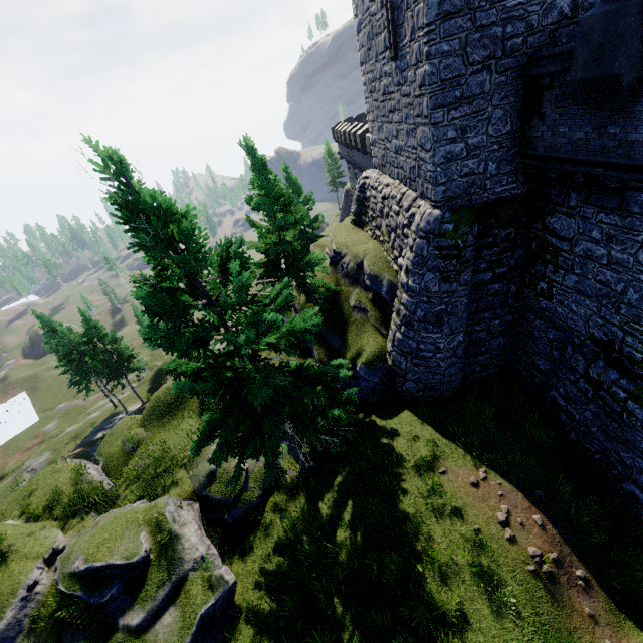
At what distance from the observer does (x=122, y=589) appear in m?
9.88

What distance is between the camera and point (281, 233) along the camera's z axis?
17422 mm

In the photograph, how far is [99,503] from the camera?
563 inches

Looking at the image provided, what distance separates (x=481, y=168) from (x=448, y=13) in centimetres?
441

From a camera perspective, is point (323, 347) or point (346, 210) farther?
point (346, 210)

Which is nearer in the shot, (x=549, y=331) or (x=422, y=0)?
(x=422, y=0)

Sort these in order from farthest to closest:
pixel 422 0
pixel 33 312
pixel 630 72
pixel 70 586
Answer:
pixel 33 312 > pixel 70 586 > pixel 422 0 > pixel 630 72

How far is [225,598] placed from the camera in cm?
991

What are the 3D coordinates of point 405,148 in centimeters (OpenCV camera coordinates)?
(349, -720, 1336)

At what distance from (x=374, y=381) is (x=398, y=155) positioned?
33.9ft

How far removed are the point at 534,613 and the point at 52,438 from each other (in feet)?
200

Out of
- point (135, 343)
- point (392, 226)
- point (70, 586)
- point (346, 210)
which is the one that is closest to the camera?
point (70, 586)

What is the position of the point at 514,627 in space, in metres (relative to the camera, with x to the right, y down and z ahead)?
(4.66, 7.37, 7.74)

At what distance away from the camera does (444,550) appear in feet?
30.9

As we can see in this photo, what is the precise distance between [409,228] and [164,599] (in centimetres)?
1531

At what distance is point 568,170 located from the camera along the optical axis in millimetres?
9438

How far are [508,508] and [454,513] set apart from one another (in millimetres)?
1579

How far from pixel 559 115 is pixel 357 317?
432 inches

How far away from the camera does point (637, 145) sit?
7465 mm

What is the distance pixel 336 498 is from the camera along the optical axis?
11852 millimetres

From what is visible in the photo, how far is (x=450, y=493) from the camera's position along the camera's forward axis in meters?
10.6

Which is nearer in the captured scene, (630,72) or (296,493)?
(630,72)

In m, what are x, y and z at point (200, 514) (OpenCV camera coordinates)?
(-4.62, 7.37, 12.26)
